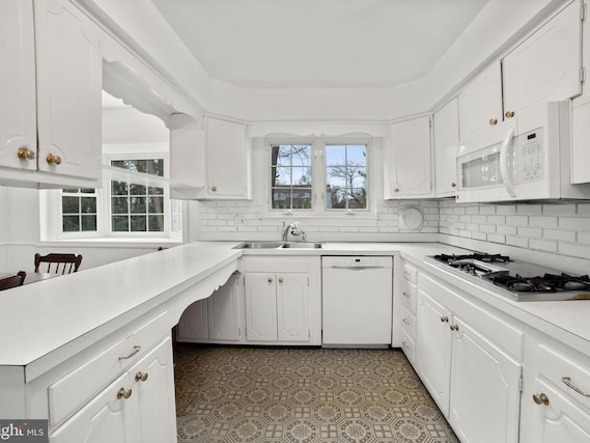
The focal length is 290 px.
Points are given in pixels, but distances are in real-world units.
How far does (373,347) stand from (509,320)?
1.70 meters

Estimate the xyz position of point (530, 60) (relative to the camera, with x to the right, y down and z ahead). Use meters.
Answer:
(1.18, -0.80, 1.42)

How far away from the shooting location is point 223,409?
1.89 meters

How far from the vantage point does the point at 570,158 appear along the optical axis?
1.17 m

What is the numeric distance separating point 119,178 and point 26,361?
4.73ft

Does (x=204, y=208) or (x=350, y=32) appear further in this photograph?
(x=204, y=208)

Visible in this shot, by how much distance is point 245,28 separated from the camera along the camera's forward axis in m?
2.02

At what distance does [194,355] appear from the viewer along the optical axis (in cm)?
262

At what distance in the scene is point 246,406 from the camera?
6.27 ft

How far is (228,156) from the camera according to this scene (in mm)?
2916

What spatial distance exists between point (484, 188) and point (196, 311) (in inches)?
97.0

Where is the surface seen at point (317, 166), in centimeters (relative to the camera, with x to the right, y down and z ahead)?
(26, -62, 329)

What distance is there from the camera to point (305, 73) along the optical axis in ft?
8.55

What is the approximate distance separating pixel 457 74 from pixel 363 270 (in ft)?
5.49

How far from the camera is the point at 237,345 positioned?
2.74 m

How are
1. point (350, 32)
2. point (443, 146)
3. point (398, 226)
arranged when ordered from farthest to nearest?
point (398, 226) > point (443, 146) > point (350, 32)

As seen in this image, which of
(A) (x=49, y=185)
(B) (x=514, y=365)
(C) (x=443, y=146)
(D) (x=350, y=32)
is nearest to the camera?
(B) (x=514, y=365)

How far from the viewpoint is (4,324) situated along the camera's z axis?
3.07 ft

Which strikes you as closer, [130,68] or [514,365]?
[514,365]

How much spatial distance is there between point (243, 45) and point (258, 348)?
2.53 meters

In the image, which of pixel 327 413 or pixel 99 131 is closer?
pixel 99 131

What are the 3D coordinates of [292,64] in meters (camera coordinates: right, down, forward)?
(-0.01, -1.31, 2.47)

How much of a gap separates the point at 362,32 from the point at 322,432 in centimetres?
255
